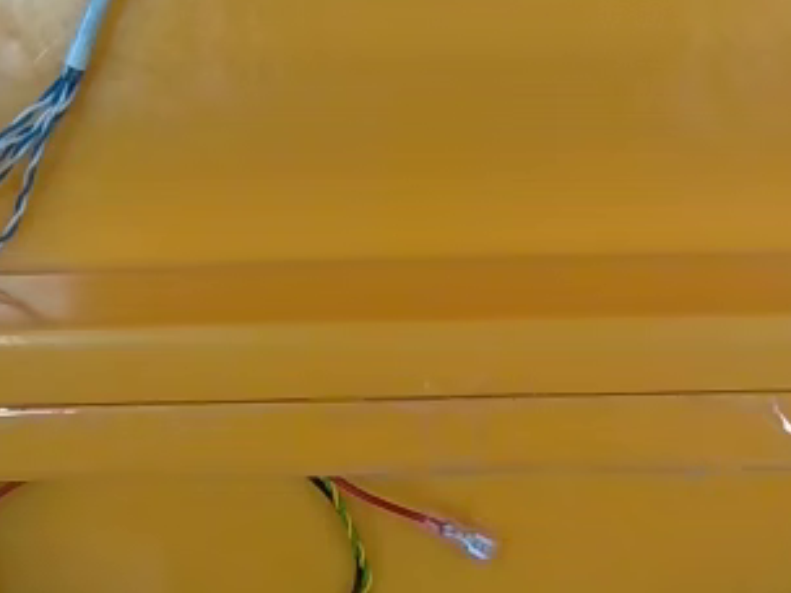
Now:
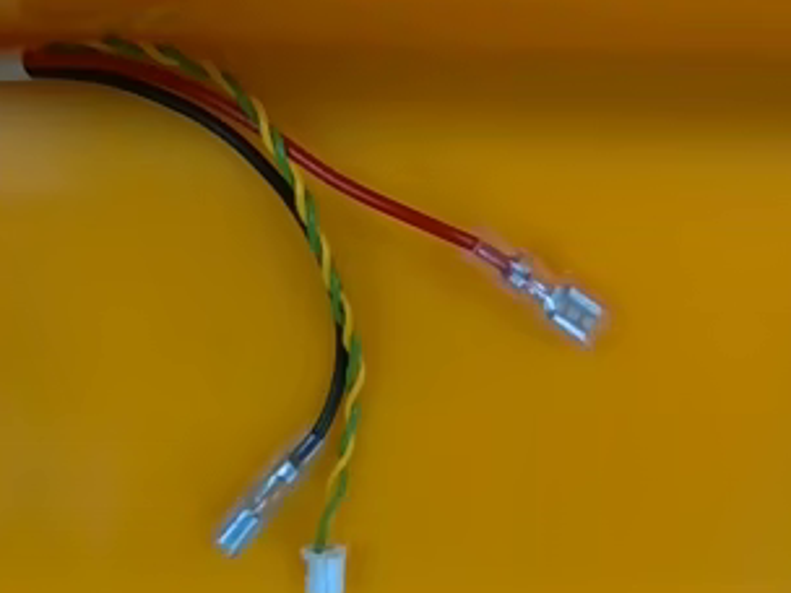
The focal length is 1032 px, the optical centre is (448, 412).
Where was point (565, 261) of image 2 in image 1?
[472, 520]
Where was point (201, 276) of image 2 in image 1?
[285, 534]
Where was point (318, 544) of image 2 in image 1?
out of view
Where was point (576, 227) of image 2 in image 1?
[476, 502]
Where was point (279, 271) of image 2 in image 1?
[326, 530]
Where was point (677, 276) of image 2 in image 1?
[530, 524]
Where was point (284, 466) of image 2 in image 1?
out of view
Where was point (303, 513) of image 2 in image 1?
out of view
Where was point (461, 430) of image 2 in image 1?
out of view
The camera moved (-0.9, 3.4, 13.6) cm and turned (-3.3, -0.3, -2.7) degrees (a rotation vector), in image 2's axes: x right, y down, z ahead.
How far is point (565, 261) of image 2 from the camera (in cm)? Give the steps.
In image 1: (472, 520)
Lens distortion: small
Without the rotation = (472, 520) rotated by (3.3, 0.3, 2.7) degrees = (474, 461)
Parallax in y = 461 − 261 = 200 px
Pixels from centre = 461 − 412 = 49 px
Depth = (focal length × move down − pixels from centre × move ahead) / parallax = (1032 × 3.4 − 49 × 13.6) / 200 = (3508.8 − 666.4) / 200 = 2842.4 / 200 = 14.2 cm
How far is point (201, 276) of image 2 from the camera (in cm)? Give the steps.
In image 1: (285, 534)
Lens distortion: small
Without the rotation = (285, 534) rotated by (3.3, 0.3, 2.7) degrees = (287, 466)
Parallax in y = 466 − 276 = 190 px
Pixels from centre = 466 − 412 = 54 px
Depth = (focal length × move down − pixels from centre × move ahead) / parallax = (1032 × 3.4 − 54 × 13.6) / 190 = (3508.8 − 734.4) / 190 = 2774.4 / 190 = 14.6 cm
